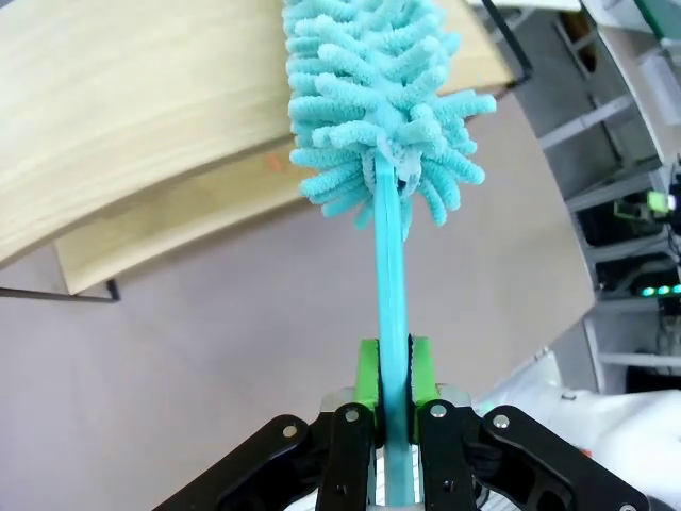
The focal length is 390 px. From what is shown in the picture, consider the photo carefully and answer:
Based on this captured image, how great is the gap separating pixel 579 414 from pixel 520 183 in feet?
1.479

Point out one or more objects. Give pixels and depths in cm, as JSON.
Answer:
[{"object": "duster", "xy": [372, 105], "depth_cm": 13.0}]

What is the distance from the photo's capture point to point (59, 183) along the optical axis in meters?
0.163

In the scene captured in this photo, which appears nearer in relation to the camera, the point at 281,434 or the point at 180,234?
the point at 281,434

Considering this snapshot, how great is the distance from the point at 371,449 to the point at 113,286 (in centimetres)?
49.5

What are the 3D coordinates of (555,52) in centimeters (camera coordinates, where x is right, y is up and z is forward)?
(148.2, 144.6, 210.3)

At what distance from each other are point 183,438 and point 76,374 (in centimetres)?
18.0

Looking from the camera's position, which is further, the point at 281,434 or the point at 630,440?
the point at 630,440

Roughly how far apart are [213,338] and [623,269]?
2.160 metres

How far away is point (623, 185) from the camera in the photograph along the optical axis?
1373 millimetres

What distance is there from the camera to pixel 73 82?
0.554 ft

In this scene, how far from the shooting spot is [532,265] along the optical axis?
0.658 metres

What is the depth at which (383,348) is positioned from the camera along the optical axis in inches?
5.05

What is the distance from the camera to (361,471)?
0.082 m

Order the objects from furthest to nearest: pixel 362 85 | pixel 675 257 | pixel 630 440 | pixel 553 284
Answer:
pixel 675 257 → pixel 553 284 → pixel 630 440 → pixel 362 85

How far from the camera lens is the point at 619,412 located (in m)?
0.494

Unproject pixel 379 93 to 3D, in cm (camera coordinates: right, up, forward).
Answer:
(1.4, 6.2, 13.2)

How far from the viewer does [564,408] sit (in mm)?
617
